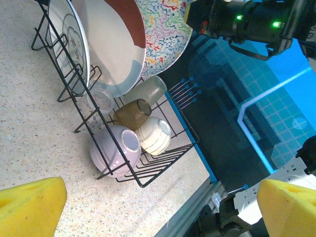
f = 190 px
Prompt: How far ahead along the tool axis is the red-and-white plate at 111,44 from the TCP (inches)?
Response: 15.1 in

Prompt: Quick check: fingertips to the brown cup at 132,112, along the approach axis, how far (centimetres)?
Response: 35.4 cm

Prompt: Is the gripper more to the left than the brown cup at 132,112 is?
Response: No

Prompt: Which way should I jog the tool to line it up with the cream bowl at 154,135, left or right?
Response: Left

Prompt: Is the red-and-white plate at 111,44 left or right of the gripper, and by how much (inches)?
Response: Left by 4.4 in

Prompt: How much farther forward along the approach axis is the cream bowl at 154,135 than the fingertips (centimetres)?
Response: 36.6 cm

